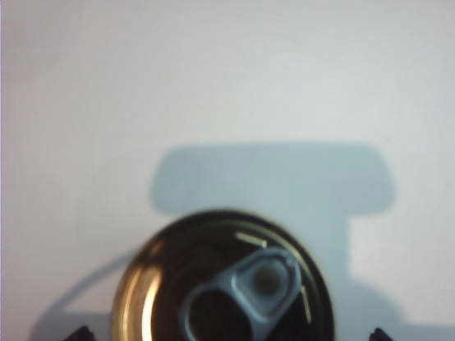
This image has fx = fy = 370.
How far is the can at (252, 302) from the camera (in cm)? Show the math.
True size ≈ 5.4 cm
Opposite edges: (114, 302), (329, 302)
Apparent size = 329 - 114 = 215 px
Depth = focal length · true size / apparent size = 370 · 5.4 / 215 = 9.3 cm
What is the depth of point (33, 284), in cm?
13.6
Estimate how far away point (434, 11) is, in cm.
13.5
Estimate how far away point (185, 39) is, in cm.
14.3
